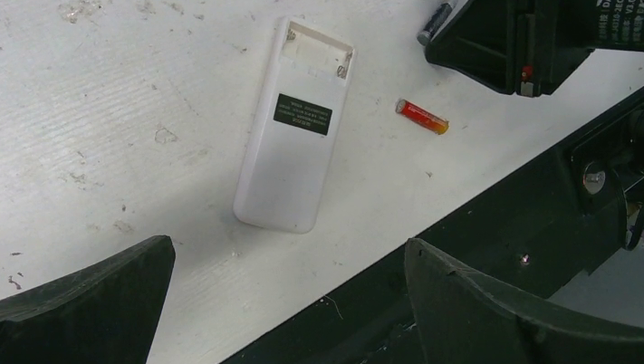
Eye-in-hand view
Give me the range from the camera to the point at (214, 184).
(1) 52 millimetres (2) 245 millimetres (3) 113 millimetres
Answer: 2
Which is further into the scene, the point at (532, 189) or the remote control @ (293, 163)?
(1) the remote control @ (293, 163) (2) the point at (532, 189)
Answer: 2
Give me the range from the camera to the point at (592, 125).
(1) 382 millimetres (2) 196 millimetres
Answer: 1
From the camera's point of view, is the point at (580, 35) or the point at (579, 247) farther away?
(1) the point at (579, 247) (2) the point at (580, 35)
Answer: 1
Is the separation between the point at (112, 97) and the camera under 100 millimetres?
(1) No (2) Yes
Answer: 1
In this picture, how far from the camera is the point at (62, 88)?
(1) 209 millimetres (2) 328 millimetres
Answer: 1
